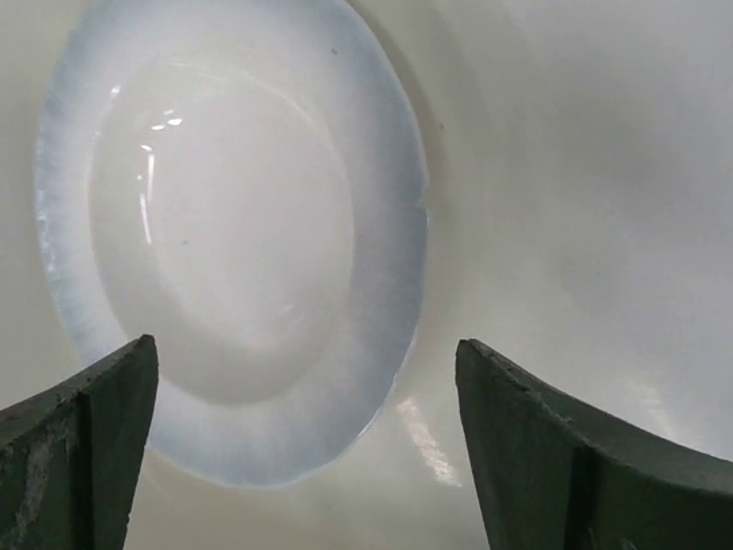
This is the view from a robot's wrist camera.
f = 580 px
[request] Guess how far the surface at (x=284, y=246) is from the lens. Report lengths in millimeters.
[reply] 246 millimeters.
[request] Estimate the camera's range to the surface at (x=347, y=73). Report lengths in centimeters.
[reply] 18.1 centimeters.
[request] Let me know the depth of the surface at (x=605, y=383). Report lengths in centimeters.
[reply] 19.6 centimeters.
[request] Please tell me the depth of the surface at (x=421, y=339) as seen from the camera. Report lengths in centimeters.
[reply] 22.6 centimeters.
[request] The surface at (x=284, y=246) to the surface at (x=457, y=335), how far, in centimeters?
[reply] 8.2 centimeters.
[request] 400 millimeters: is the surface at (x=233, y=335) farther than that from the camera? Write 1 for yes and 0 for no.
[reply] 0
